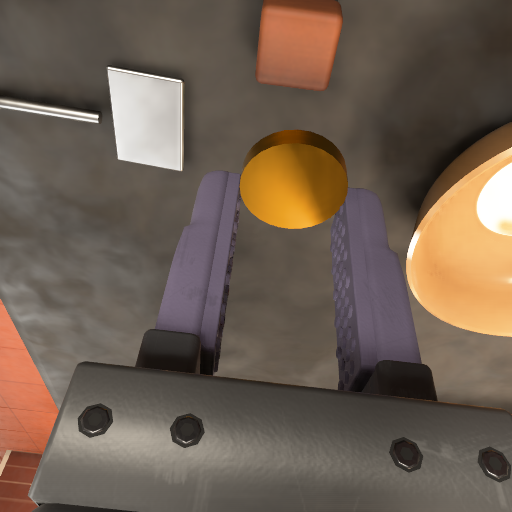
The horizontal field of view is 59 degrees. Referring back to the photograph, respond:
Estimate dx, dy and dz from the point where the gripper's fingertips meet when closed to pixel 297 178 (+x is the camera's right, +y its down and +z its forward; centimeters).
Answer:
(0.1, -0.4, -1.4)

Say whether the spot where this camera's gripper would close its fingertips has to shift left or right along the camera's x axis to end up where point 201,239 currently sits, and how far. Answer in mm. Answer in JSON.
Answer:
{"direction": "left", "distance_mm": 22}

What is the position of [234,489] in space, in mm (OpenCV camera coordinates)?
(-3, 31, 60)

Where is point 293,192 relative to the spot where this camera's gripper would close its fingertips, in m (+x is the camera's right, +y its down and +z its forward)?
(0.001, -0.001, -0.010)

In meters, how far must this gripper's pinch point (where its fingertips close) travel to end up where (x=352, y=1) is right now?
0.098

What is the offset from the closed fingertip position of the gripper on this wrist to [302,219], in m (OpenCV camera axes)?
(0.004, 0.005, -0.004)

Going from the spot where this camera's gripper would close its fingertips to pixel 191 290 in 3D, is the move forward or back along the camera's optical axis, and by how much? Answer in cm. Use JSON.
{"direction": "back", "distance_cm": 3.6}

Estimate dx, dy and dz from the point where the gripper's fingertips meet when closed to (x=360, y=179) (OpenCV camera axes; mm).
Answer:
(45, -24, 106)

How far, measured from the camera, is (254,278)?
30.0cm

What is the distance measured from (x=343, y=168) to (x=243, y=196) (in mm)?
27

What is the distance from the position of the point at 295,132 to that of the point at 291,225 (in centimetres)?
2.7

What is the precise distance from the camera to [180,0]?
0.179 m

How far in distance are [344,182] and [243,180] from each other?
2.6 cm

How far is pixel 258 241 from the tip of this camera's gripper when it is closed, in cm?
14.6

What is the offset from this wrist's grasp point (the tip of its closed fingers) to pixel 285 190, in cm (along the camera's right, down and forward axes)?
(-0.1, -0.2, -1.1)

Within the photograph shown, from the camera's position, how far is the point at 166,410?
66 mm

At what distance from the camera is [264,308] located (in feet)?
1.062

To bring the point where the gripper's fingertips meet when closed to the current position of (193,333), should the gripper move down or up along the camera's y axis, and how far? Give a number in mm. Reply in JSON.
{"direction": "down", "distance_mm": 30}

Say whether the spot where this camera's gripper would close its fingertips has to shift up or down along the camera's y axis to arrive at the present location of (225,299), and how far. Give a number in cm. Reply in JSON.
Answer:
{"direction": "down", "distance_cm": 2.5}

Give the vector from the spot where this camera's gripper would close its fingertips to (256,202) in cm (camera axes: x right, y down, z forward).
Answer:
(-0.9, 0.1, -0.7)
